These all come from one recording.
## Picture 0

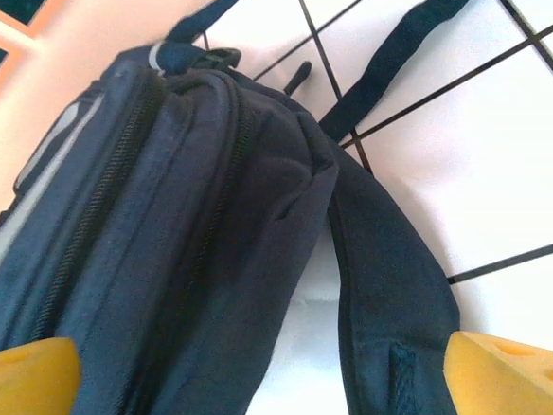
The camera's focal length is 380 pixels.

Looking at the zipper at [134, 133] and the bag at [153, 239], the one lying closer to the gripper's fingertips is the bag.
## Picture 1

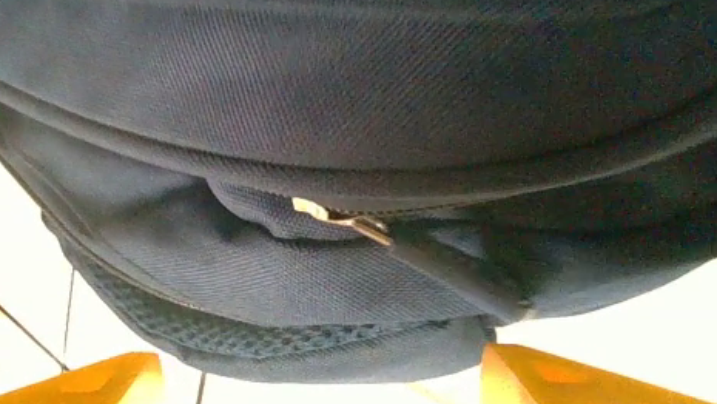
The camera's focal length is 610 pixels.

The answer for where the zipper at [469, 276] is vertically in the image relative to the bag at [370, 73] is down.
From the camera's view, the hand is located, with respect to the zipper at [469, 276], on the left.
